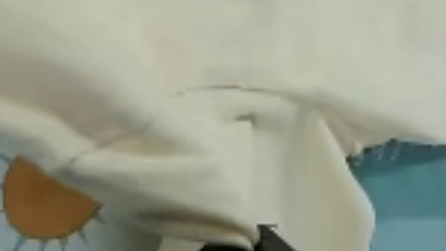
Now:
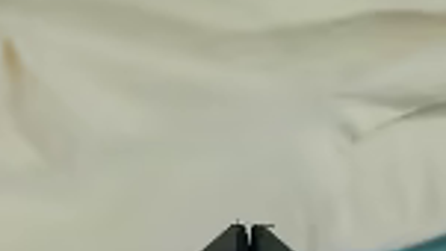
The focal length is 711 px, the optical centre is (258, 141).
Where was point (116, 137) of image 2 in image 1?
out of view
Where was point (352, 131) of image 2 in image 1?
out of view
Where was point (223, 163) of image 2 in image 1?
out of view
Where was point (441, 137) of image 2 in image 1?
out of view
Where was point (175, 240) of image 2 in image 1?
out of view
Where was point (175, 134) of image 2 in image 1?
out of view
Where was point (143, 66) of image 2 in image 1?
out of view
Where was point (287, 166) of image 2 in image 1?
out of view
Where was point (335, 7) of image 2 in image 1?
out of view
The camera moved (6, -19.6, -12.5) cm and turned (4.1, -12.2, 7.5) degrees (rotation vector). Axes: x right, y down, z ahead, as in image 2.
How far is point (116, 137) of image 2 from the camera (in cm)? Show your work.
Same point in image 1: out of view, so can't triangulate
Depth ≈ 29.2 cm
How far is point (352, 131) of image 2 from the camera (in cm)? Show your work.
Same point in image 1: out of view, so can't triangulate
Depth ≈ 36.3 cm
